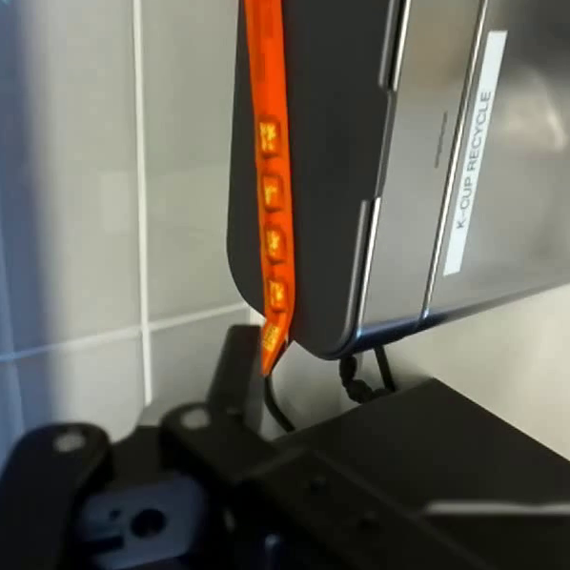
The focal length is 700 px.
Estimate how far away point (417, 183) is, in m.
0.32
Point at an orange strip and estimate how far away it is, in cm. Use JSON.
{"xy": [257, 6], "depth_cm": 34.2}
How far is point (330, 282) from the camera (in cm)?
34.1
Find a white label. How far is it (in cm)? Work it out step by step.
Pixel: (495, 44)
Edge pixels: (450, 274), (495, 30)
Apparent size = sqrt((495 - 450)^2 + (274 - 30)^2) = 248 px
True size: about 11.9 cm
Distance from the camera = focal length * true size / apparent size = 700 * 11.9 / 248 = 33.6 cm
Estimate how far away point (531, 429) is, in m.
0.51
